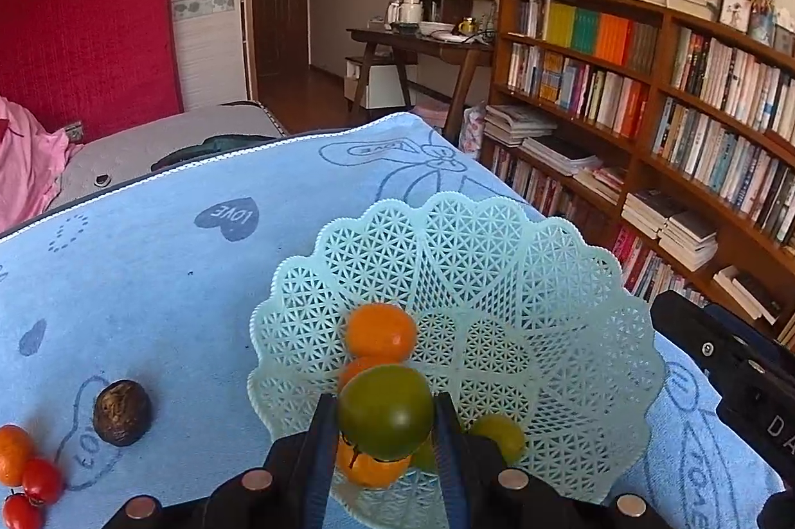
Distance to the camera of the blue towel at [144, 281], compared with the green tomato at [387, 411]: farther.
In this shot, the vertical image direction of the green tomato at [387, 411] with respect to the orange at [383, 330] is down.
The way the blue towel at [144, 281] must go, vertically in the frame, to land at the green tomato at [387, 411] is down.
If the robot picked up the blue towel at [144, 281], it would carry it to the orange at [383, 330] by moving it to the right in the frame.
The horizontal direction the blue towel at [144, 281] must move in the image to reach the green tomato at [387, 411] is right.
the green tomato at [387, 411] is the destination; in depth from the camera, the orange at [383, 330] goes closer
